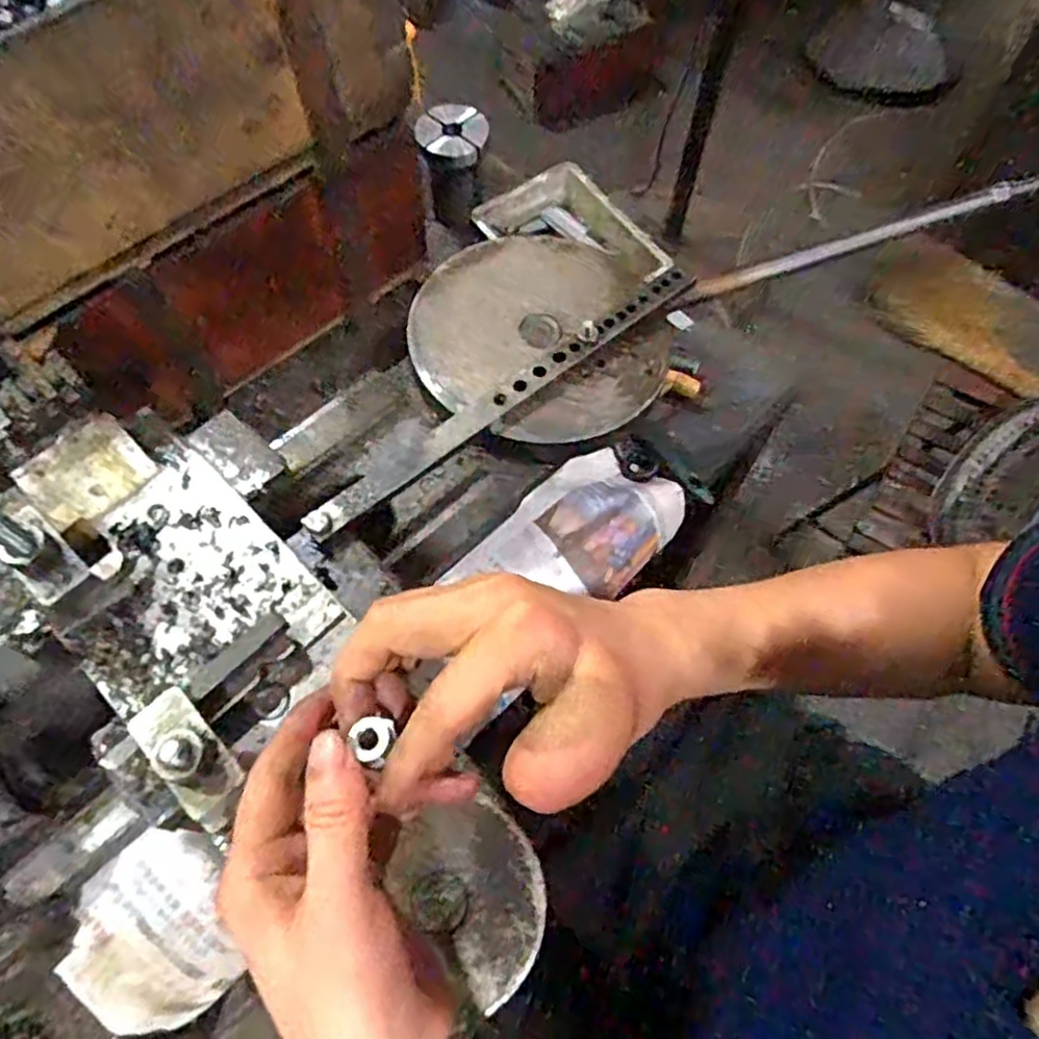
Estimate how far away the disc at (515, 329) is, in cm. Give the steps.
Endpoints: (406, 339), (672, 339)
True size ≈ 19.3 cm
Size in the image = 672 - 406 = 266 px
Focal length ≈ 740 px
Distance = focal length * true size / size in the image = 740 * 19.3 / 266 = 53.7 cm
